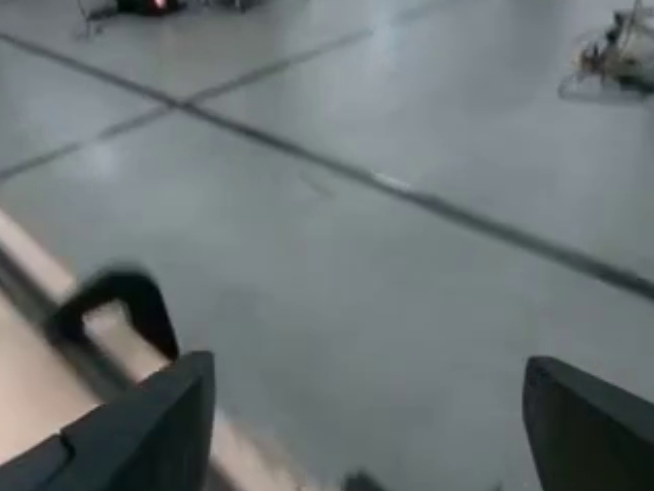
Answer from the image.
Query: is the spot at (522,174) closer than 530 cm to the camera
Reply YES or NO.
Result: YES.
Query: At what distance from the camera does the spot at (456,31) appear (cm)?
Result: Approx. 376.2 cm.
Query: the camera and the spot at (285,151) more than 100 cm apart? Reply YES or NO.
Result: YES.
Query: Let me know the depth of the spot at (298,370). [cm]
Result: Approx. 165.1 cm.
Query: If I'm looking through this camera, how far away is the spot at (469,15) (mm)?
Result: Approx. 3983 mm.
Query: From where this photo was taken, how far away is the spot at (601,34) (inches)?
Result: Approx. 136.7 in.
